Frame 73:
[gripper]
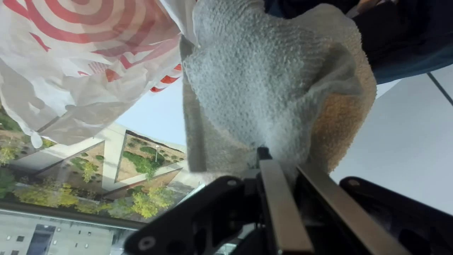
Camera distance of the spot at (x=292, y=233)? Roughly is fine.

It's about 8 centimetres away.

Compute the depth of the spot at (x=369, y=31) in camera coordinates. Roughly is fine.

Roughly 32 centimetres from the viewpoint.

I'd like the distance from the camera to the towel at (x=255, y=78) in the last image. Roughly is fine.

Around 15 centimetres.

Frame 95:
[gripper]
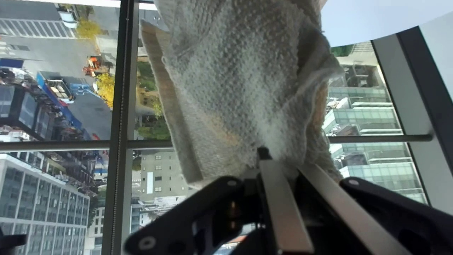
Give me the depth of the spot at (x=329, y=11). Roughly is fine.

It's roughly 68 centimetres from the lens.

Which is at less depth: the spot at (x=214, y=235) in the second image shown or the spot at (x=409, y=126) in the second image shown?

The nearer one is the spot at (x=214, y=235) in the second image shown.

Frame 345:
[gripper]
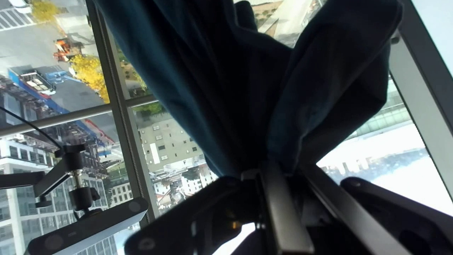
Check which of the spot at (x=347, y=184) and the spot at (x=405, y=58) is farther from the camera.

The spot at (x=405, y=58) is farther.

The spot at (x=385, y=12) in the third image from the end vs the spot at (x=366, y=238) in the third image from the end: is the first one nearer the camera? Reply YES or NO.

NO.

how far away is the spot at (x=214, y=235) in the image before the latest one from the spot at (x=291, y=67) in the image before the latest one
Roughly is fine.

Close to 9 centimetres.

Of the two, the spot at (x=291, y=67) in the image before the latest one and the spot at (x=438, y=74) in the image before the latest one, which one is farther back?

My answer is the spot at (x=438, y=74) in the image before the latest one.

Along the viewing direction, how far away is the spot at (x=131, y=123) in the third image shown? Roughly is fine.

Maybe 107 centimetres.

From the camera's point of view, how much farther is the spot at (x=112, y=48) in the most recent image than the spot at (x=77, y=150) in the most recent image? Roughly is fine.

My estimate is 77 centimetres.

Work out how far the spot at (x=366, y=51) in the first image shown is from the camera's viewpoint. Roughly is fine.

Estimated at 33 centimetres.

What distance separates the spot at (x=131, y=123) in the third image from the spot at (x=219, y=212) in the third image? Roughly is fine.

It's about 105 centimetres.

